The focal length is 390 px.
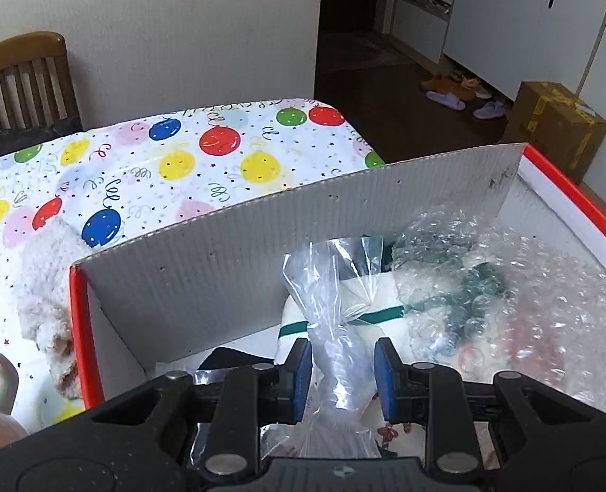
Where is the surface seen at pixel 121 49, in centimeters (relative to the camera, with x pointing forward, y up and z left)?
(89.9, 53.2, 50.7)

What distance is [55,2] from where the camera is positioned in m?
0.716

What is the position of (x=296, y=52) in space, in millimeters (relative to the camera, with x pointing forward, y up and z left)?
(1114, 593, 32)

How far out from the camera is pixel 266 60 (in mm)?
1099

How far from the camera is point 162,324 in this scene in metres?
0.203

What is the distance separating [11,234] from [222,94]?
942 mm

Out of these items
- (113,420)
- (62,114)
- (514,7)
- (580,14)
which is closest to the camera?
(113,420)

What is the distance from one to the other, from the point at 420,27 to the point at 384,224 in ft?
8.548

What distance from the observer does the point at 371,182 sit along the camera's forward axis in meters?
0.202

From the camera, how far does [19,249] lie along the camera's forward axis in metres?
0.293

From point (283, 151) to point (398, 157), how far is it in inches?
53.20

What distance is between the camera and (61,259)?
26.1 cm

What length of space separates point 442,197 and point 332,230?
7.7 cm

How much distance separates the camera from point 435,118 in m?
1.889

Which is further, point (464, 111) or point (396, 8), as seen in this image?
point (396, 8)

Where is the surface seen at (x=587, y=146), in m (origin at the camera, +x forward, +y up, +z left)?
(1.283, 0.427, -1.164)

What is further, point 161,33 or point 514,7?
point 514,7

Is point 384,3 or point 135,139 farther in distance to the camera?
point 384,3

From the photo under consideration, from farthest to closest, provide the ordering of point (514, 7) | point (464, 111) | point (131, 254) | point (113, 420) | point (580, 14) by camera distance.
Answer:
1. point (464, 111)
2. point (514, 7)
3. point (580, 14)
4. point (131, 254)
5. point (113, 420)

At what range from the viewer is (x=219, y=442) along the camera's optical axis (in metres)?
0.066

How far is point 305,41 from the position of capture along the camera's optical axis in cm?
109.5

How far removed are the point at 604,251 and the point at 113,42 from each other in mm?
1126

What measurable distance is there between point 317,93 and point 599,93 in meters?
1.400
